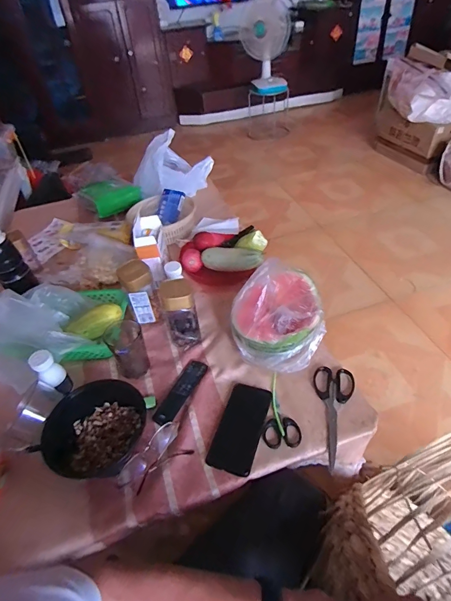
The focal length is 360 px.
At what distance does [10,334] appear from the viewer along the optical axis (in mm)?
744

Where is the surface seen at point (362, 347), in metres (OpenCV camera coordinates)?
(0.500, 0.171, 1.304)

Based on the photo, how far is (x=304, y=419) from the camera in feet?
2.085

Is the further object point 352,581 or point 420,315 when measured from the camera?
point 420,315

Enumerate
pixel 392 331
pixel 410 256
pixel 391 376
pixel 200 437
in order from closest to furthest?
pixel 200 437, pixel 391 376, pixel 392 331, pixel 410 256

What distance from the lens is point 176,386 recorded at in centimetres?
69.5

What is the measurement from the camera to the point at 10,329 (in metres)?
0.741

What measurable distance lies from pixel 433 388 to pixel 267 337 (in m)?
0.797

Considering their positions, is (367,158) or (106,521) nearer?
(106,521)

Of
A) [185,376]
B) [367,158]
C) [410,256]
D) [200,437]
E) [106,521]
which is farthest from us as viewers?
[367,158]

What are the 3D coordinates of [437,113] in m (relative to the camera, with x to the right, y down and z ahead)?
(1.144, -1.006, 1.928)

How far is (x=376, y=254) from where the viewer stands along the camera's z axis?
63.19 inches

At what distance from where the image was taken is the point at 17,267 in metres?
0.822

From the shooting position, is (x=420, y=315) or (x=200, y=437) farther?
(x=420, y=315)

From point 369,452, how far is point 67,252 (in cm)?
107.4

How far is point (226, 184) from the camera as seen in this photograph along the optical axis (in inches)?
79.95

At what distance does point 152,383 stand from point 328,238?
3.825 ft

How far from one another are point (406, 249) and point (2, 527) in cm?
167.2

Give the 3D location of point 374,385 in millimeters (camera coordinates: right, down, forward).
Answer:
(470, 269, 1130)

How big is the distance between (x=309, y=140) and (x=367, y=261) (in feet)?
3.640

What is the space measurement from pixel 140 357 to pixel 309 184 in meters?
1.649

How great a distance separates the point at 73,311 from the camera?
2.687 ft

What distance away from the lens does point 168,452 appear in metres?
0.608
